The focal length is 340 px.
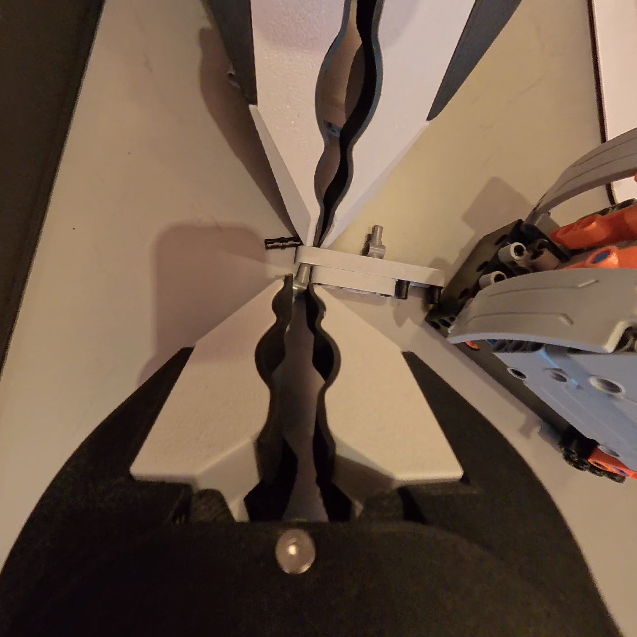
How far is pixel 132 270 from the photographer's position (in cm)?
14.0

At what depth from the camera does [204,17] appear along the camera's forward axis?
0.160 m

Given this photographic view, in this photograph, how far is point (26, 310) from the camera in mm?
129

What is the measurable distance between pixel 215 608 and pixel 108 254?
0.138 metres

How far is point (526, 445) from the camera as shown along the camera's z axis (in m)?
0.171

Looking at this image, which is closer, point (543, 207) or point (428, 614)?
point (428, 614)

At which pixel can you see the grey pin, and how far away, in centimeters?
[302,274], 15.2 centimeters

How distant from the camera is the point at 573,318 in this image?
0.089 metres

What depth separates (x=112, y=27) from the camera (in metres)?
0.149

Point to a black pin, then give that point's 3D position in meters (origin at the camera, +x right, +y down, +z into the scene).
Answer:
(403,288), at (0.037, -0.014, 0.156)

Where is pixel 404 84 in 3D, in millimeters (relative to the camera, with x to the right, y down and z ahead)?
(26, -72, 105)

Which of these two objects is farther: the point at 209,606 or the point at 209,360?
the point at 209,360

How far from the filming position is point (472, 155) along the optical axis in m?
0.185

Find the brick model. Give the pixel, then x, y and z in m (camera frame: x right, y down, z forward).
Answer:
(573, 327), at (0.062, 0.002, 0.087)

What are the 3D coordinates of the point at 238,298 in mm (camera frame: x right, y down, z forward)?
(-36, -9, 149)

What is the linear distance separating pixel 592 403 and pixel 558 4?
24.0 centimetres

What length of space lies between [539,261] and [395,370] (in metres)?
0.090

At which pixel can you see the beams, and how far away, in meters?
[368,266], 0.153 meters

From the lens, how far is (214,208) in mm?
151

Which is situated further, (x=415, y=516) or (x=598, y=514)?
(x=598, y=514)

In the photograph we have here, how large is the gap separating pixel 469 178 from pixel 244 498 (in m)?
0.189
